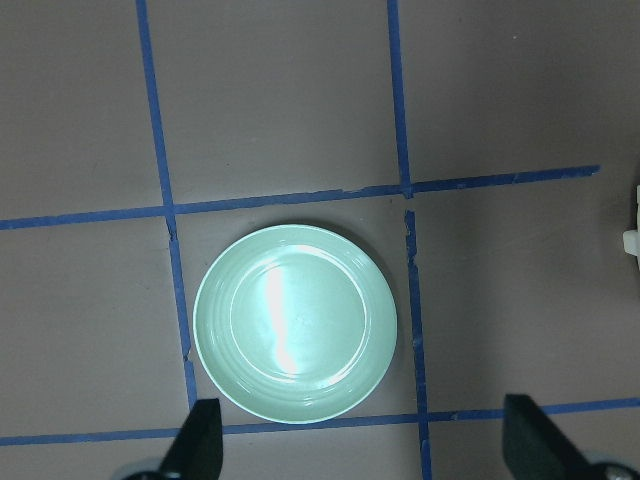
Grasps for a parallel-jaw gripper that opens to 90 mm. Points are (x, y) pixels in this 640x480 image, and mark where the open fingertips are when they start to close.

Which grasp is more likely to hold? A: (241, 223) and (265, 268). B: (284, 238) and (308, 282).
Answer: A

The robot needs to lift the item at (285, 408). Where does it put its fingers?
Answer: [[235, 232], [256, 272]]

